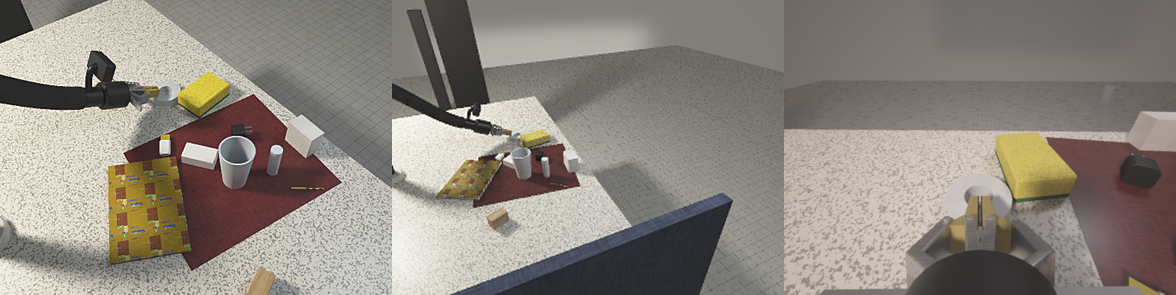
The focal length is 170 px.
Along the viewing direction, how far away is the sponge at x=1033, y=168? I need it in millimeters. A rough figure will do. Return JSON.
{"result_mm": 196}
Along the viewing direction, how far away is the charger at x=1140, y=172? I need it in millimeters. A rough figure will do. Return JSON.
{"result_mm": 209}
Along the viewing direction, how far away is the block at x=1154, y=131? I need it in millimeters. A rough figure will do. Return JSON.
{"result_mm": 273}
Along the viewing direction, how far away is the point at x=801, y=190? I need it in millimeters. A rough figure will do. Return JSON.
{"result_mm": 214}
